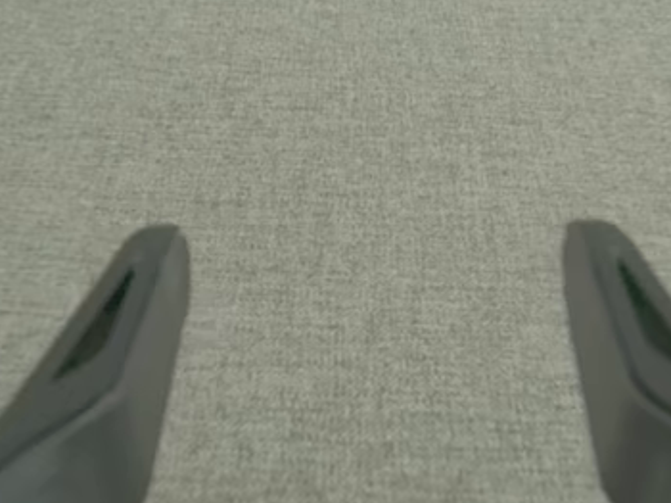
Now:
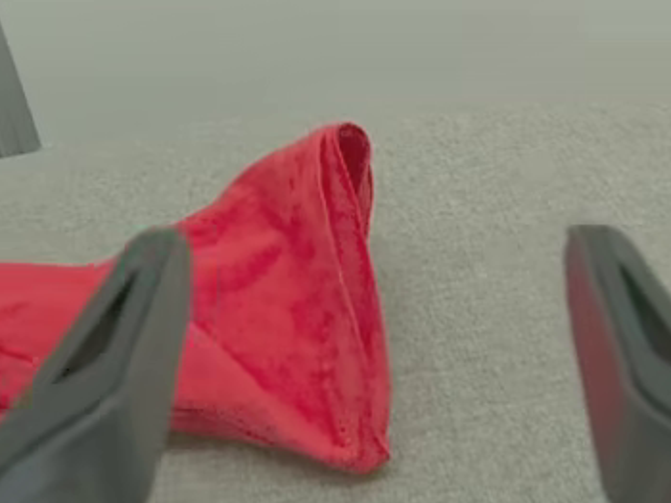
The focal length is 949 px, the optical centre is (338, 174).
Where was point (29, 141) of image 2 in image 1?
out of view
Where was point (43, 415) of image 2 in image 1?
on the gripper
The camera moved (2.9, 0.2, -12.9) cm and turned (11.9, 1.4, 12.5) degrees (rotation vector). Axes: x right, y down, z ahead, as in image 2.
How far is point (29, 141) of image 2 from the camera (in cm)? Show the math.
In image 1: out of view, so can't triangulate
Estimated depth ≈ 78.9 cm
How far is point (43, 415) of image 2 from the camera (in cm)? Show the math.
In image 1: it moves with the camera, so can't triangulate
Estimated depth ≈ 8.2 cm
